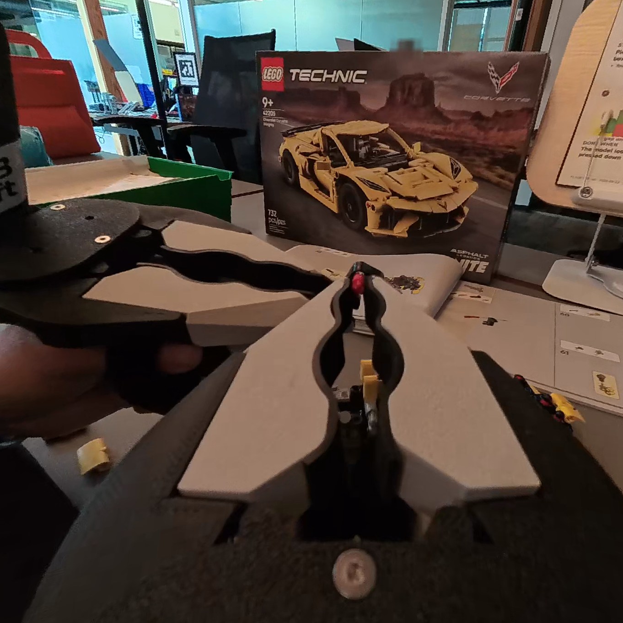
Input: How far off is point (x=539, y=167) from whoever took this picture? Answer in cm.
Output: 41.3 cm or so.
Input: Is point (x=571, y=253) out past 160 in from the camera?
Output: No
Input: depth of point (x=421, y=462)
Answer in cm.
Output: I'd say 6.5 cm.
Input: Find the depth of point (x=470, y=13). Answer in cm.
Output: It's about 365.4 cm away.
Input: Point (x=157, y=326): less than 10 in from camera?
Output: Yes
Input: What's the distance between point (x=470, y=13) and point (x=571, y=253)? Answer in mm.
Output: Best guess: 2996 mm.
